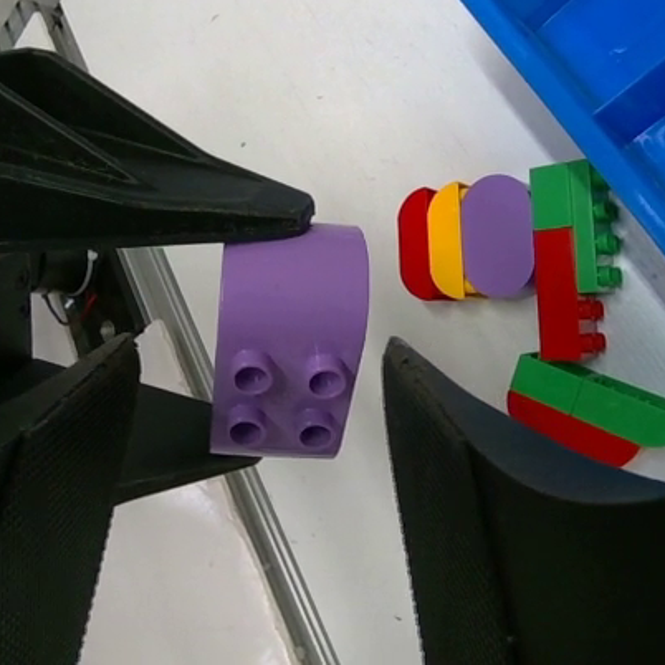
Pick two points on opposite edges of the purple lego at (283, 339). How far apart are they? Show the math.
Actual span ≈ 3.1 cm
Opposite edges: (219, 335), (362, 344)
Span in the image = √((362 − 219)² + (344 − 335)²) = 143 px
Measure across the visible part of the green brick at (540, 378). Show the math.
Actual span ≈ 3.0 cm
Opposite edges: (516, 369), (577, 394)
Span in the image = √((577 − 516)² + (394 − 369)²) = 66 px
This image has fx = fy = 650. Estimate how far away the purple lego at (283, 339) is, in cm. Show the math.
Depth = focal length × actual span ÷ span in the image = 650 × 3.1 ÷ 143 = 14.1 cm
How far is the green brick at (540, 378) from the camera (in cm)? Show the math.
Depth = focal length × actual span ÷ span in the image = 650 × 3.0 ÷ 66 = 29.5 cm
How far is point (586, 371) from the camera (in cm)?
31.7
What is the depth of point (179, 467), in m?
0.163
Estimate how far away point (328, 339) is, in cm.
13.9
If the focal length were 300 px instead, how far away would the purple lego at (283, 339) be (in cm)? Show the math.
Depth = focal length × actual span ÷ span in the image = 300 × 3.1 ÷ 143 = 6.5 cm
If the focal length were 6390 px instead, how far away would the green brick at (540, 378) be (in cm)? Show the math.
Depth = focal length × actual span ÷ span in the image = 6390 × 3.0 ÷ 66 = 290.5 cm
